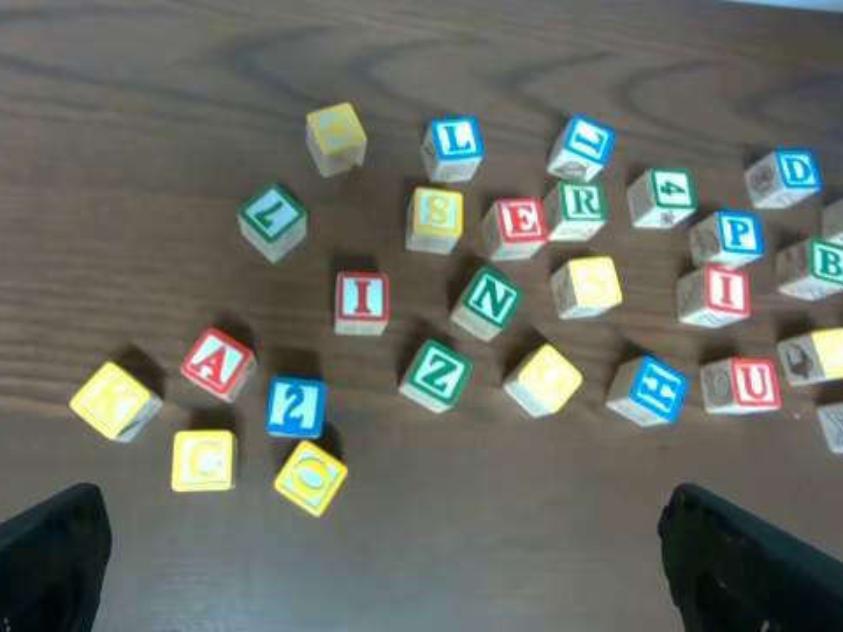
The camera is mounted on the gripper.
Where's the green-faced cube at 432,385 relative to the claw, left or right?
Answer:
Confirmed: right.
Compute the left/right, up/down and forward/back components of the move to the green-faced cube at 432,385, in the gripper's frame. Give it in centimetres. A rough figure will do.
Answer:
Shift 3 centimetres to the right, 10 centimetres down and 20 centimetres forward.
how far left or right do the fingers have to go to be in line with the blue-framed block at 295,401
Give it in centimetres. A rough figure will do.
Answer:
Something like 5 centimetres to the left.
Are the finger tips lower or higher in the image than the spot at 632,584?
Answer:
The finger tips are higher in the image.
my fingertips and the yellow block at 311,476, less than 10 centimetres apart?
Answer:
no
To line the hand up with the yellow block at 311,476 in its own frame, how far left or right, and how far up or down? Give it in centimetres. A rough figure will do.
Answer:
The alignment correction needed for the yellow block at 311,476 in the end effector's frame is 4 centimetres to the left and 14 centimetres down.
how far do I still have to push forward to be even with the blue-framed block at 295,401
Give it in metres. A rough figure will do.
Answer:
0.19 metres along the approach axis.
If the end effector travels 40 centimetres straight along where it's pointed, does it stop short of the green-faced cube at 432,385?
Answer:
no
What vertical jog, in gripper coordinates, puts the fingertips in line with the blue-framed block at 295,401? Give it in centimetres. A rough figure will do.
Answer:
Go 11 centimetres down.
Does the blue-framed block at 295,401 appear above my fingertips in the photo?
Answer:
Yes.
